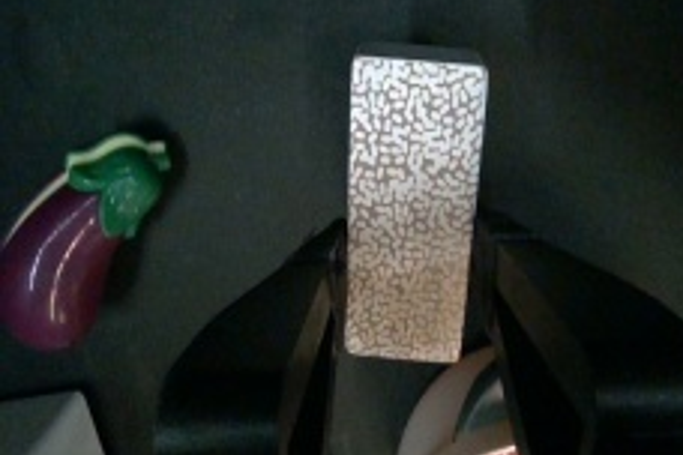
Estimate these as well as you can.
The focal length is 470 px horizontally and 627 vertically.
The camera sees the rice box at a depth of 13 cm.
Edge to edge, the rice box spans 4 cm.
